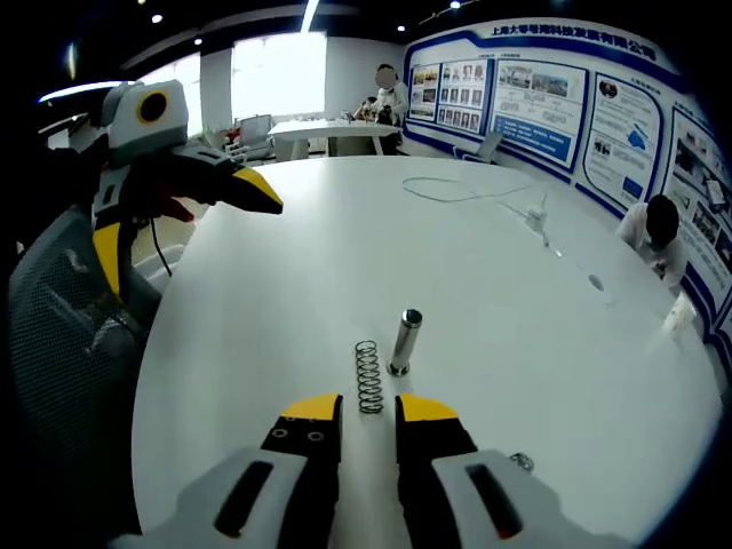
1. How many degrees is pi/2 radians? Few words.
90 degrees
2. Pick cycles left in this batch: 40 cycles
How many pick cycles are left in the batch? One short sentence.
There are 40 cycles left in the batch.
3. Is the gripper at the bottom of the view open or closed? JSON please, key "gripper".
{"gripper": "open"}
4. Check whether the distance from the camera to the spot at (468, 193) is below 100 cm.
yes
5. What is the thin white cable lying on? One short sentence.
The thin white cable is lying on the white table.
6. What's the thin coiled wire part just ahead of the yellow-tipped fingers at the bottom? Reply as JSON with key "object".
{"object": "spring"}
